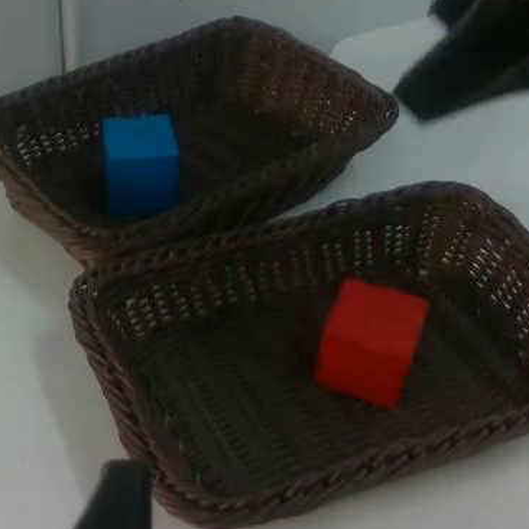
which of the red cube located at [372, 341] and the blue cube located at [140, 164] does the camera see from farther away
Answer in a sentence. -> Between the blue cube located at [140, 164] and the red cube located at [372, 341], the one that lies farther from the camera is the blue cube.
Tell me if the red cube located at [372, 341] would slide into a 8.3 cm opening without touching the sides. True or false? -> true
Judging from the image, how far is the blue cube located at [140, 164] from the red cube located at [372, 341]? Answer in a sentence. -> Between the blue cube located at [140, 164] and the red cube located at [372, 341], the distance is 21 cm.
